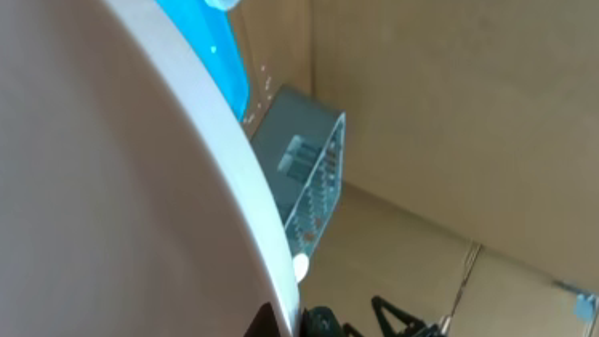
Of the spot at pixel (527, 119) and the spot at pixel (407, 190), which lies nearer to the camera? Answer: spot at pixel (527, 119)
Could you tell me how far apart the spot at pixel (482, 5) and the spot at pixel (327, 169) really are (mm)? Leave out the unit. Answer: 490
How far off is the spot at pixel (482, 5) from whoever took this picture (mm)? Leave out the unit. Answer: 594
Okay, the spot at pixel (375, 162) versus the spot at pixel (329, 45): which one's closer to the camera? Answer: spot at pixel (329, 45)
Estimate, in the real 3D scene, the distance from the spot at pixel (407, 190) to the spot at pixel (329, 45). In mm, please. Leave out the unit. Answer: 484
